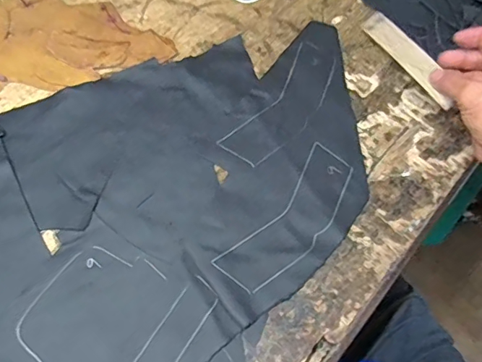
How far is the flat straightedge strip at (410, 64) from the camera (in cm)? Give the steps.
Edges: (366, 19), (452, 105)
Physical span ≈ 11.3 cm
Apparent span = sqrt((452 - 366)^2 + (105 - 19)^2) = 122 px
Focal length ≈ 470 px
Depth = focal length * physical span / apparent span = 470 * 11.3 / 122 = 43.5 cm
